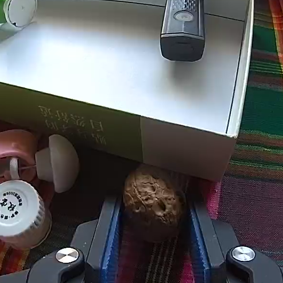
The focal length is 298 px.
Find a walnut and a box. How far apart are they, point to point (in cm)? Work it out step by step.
Walnut: pixel (153, 208), depth ≈ 10.5 cm
Box: pixel (75, 118), depth ≈ 12.9 cm
Offset in the image plane ≈ 4.7 cm
Depth offset = 12.9 - 10.5 = 2.4 cm
Distance = sqrt(offset in the image plane^2 + depth offset^2) = sqrt(4.7^2 + 2.4^2) = 5.3 cm
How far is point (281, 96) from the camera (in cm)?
16.9
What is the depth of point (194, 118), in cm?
15.8
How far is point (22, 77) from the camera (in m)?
0.182
